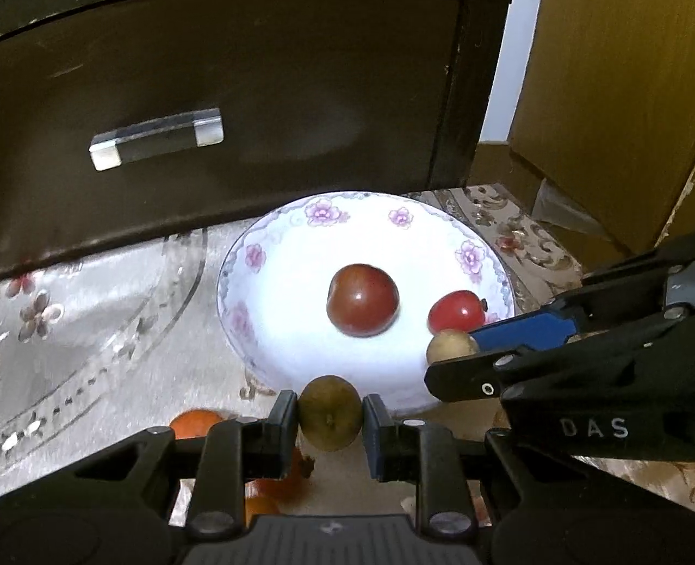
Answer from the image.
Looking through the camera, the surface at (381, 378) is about 23 centimetres away.
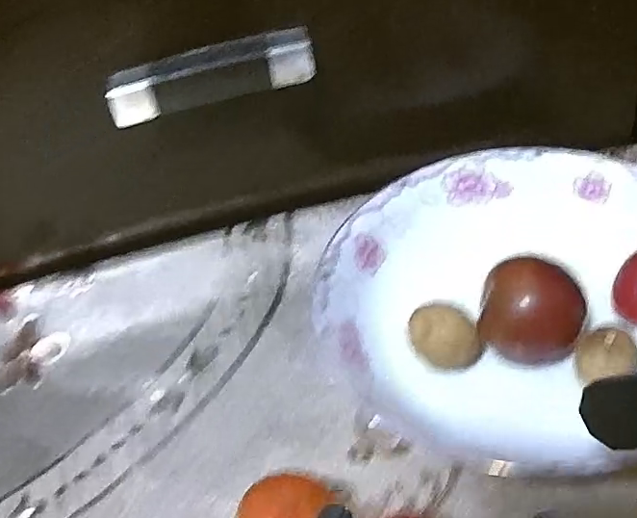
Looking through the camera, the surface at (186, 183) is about 36 centimetres away.
